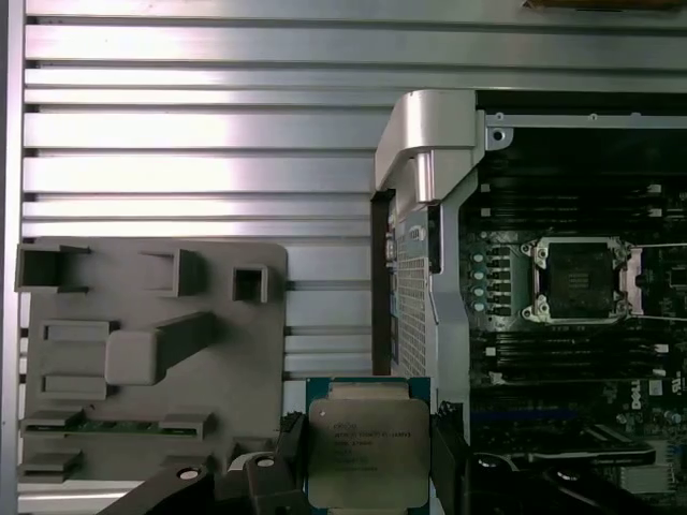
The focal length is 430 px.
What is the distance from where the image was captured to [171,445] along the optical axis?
0.363m

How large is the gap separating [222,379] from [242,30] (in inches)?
12.28

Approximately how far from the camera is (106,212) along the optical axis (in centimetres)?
37.5

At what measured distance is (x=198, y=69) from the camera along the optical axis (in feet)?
1.247

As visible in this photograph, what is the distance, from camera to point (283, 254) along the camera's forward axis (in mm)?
374

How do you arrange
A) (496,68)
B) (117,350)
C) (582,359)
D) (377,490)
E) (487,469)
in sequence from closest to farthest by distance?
(487,469)
(377,490)
(117,350)
(582,359)
(496,68)

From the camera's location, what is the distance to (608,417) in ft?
1.200

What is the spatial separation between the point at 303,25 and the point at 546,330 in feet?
1.141

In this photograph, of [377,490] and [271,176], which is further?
[271,176]

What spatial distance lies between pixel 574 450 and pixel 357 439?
0.738 feet

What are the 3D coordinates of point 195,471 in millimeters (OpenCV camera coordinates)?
(-36, 52, 105)

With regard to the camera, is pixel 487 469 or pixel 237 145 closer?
pixel 487 469

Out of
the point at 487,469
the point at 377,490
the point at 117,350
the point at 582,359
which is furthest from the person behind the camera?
the point at 582,359

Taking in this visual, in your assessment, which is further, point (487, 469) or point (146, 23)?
point (146, 23)

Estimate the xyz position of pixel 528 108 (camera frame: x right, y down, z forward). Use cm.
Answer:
(9.5, -7.9, 21.6)

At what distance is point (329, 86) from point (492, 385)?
11.79 inches

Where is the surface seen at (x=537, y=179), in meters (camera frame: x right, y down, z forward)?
(0.170, -0.073, 0.368)

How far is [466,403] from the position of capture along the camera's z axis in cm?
21.1

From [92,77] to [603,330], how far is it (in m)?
0.504

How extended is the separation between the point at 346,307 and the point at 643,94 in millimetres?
255

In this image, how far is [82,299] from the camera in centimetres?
36.4

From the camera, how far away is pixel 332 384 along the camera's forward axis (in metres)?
0.158

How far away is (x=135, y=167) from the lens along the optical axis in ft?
1.234
